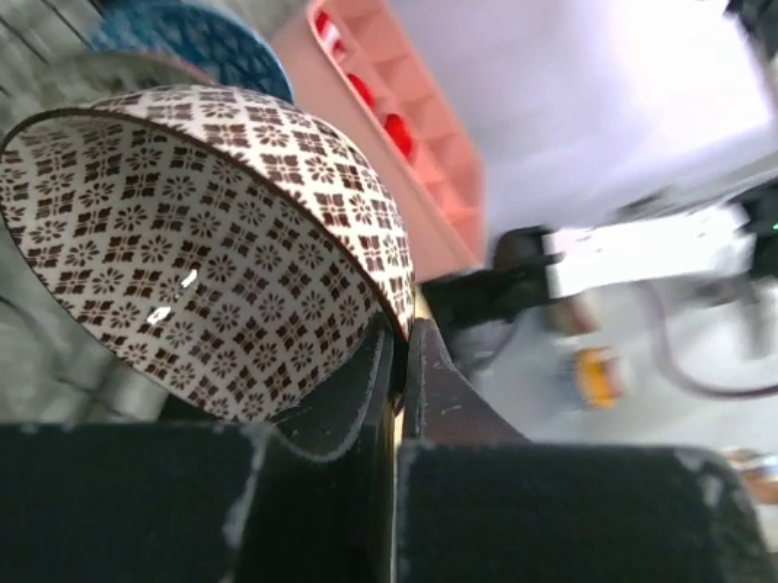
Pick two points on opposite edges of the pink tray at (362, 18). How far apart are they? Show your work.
Actual size ≈ 29.3 cm
Edges: (310, 1), (473, 267)
Apparent size = √((473 - 310)² + (267 - 1)²) = 312 px
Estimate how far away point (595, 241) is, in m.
0.605
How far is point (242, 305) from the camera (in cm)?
19.2
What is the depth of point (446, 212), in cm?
68.4
